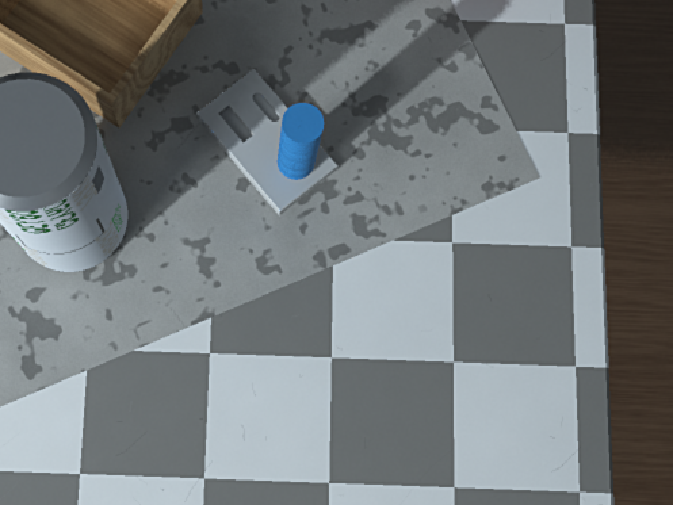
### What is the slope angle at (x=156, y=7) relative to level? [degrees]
0°

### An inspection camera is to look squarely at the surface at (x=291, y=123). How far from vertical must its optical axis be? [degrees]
0°

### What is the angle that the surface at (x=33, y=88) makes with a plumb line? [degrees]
90°

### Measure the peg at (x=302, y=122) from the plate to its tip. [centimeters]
6 cm

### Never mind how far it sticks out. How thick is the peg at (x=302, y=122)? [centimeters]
2 cm

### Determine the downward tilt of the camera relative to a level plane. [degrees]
78°

